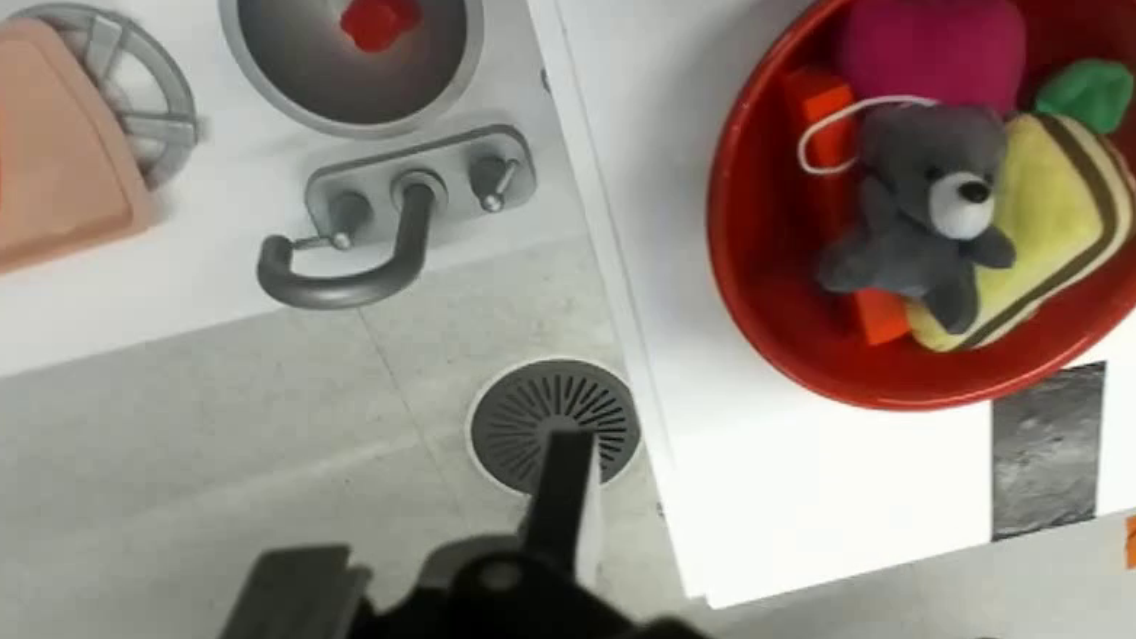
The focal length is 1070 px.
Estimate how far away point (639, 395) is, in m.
0.410
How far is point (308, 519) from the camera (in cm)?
145.8
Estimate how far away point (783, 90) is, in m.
0.322
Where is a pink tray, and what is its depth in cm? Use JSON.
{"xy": [66, 180], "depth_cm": 69.2}
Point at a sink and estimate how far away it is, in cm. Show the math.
Location: (253, 71)
Edges: (220, 10), (481, 10)
Size in pixels = 481 - 220 = 261 px
True size ≈ 16.2 cm
Distance from the camera = focal length * true size / size in pixels = 1070 * 16.2 / 261 = 66.4 cm
